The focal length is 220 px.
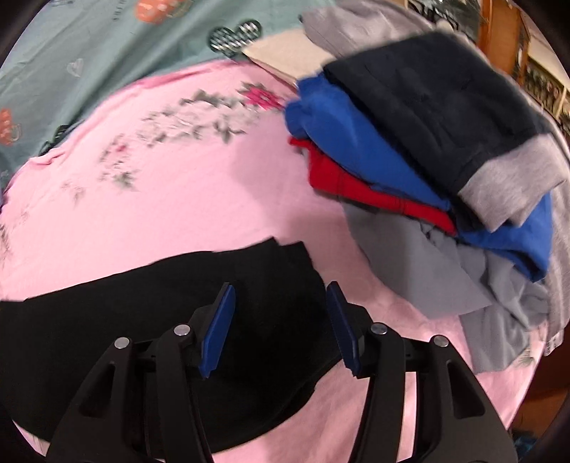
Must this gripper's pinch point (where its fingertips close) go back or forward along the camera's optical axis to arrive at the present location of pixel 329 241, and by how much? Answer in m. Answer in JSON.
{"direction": "forward", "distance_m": 0.049}

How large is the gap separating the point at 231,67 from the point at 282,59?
0.15 metres

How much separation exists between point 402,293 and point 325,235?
80 millimetres

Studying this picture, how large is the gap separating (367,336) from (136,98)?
22.25 inches

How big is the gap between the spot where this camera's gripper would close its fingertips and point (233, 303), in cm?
3.2

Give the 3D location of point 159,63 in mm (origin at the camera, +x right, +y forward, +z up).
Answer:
(-303, 358, 416)

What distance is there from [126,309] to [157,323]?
33mm

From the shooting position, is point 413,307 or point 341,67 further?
point 341,67

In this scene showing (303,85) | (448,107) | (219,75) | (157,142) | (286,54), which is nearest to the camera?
(448,107)

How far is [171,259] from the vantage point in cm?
16.0

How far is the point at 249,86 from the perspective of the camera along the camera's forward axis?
347 millimetres

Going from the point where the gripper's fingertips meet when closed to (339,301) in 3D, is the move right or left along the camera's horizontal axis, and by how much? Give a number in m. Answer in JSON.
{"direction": "right", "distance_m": 0.026}

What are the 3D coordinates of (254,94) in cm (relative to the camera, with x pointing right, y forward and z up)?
(-4.9, 33.1, 24.3)

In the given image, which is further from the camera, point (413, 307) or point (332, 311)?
point (413, 307)

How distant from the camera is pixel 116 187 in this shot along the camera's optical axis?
227 millimetres

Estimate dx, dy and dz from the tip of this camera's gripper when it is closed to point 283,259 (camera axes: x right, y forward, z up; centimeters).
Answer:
(0.0, 3.1, 1.7)

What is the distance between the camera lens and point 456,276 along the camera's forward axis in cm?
12.5

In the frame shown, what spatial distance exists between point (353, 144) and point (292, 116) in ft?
0.27

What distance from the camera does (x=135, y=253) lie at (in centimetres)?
17.7

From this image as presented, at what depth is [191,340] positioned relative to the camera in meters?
0.07

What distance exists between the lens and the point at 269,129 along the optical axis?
0.28 meters

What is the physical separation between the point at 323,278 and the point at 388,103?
0.463ft

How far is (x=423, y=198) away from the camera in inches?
5.08

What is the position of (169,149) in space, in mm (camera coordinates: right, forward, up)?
(-153, 256, 112)

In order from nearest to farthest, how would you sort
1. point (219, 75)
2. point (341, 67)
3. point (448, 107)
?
point (448, 107), point (341, 67), point (219, 75)

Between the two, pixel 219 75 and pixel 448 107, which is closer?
pixel 448 107

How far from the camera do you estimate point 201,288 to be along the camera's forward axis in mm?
145
